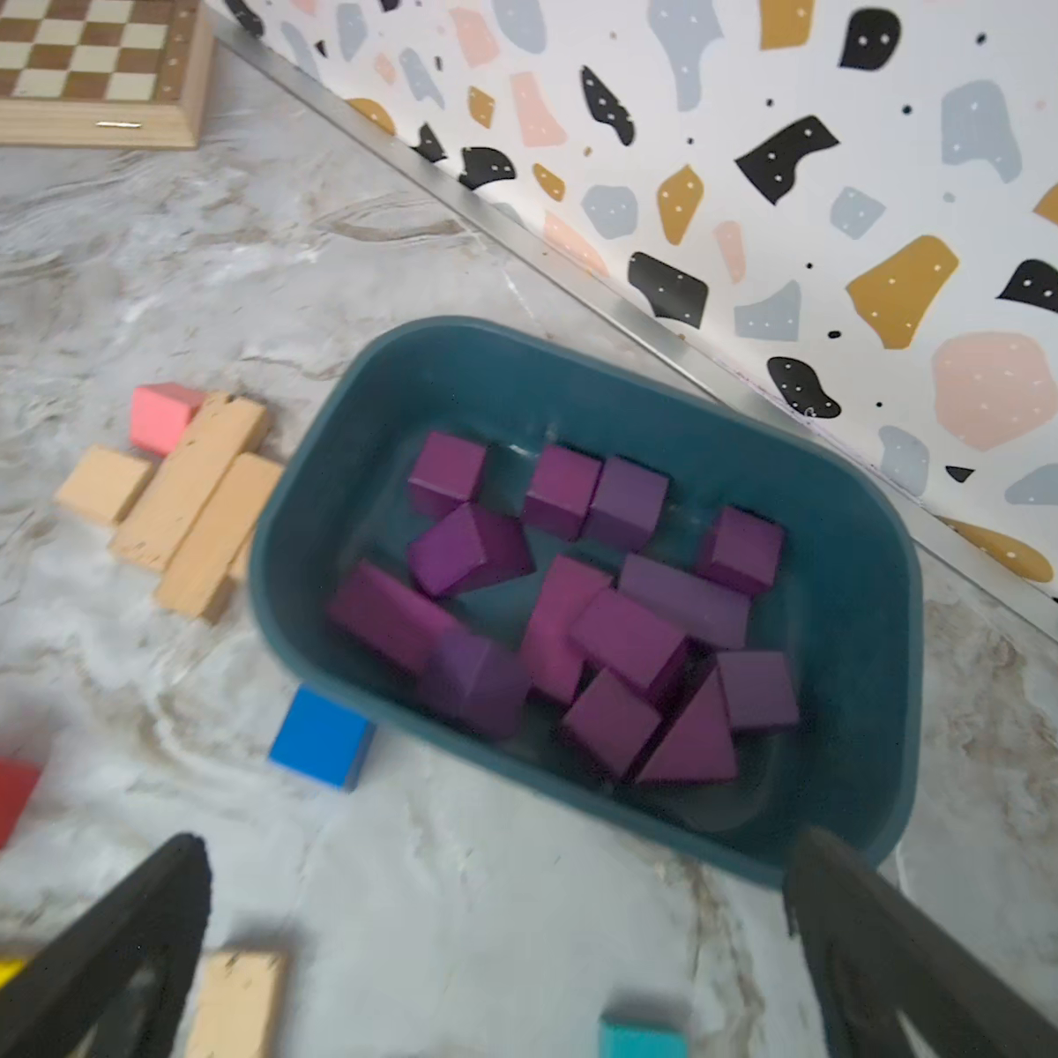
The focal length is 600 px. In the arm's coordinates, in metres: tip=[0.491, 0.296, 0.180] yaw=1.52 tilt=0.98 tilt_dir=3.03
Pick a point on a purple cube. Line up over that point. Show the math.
Purple cube: pixel (629, 497)
Going straight down, the gripper lands at: (472, 874)
Gap right in the picture ~ 0.067 m
Gap up in the picture ~ 0.143 m
Picture right, in the arm's axes = (cos(yaw), sin(yaw)) = (cos(1.52), sin(1.52)) = (0.051, 0.999)
Picture up, in the arm's axes = (-sin(yaw), cos(yaw)) = (-0.999, 0.051)
Move = gap right * picture right + gap up * picture up = 0.067 * (0.051, 0.999) + 0.143 * (-0.999, 0.051) = (-0.139, 0.074) m
New position = tip + move = (0.491, 0.296) + (-0.139, 0.074) = (0.352, 0.370) m
Length of the move = sqrt((-0.139)**2 + 0.074**2) = 0.157 m
Already lined up (within 0.02 m)? 0.157 >= 0.02, so no
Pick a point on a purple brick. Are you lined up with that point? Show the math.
Purple brick: pixel (704, 607)
Going straight down, the gripper lands at: (472, 874)
Gap right in the picture ~ 0.102 m
Gap up in the picture ~ 0.100 m
Picture right, in the arm's axes = (cos(yaw), sin(yaw)) = (cos(1.52), sin(1.52)) = (0.051, 0.999)
Picture up, in the arm's axes = (-sin(yaw), cos(yaw)) = (-0.999, 0.051)
Move = gap right * picture right + gap up * picture up = 0.102 * (0.051, 0.999) + 0.100 * (-0.999, 0.051) = (-0.095, 0.107) m
New position = tip + move = (0.491, 0.296) + (-0.095, 0.107) = (0.396, 0.403) m
Length of the move = sqrt((-0.095)**2 + 0.107**2) = 0.143 m
Lined up (within 0.02 m)? 0.143 >= 0.02, so no
